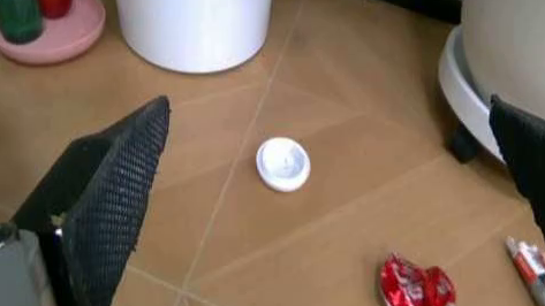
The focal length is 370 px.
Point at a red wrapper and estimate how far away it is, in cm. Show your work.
Pixel: (401, 278)
Opposite edges: (381, 290), (423, 288)
Size in pixels = sqrt((423 - 381)^2 + (290 - 288)^2) = 42 px
Real size: about 5.5 cm
Distance from the camera = focal length * real size / size in pixels = 370 * 5.5 / 42 = 48.5 cm
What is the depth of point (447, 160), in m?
0.727
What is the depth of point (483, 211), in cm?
66.0
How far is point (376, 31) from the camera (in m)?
0.992
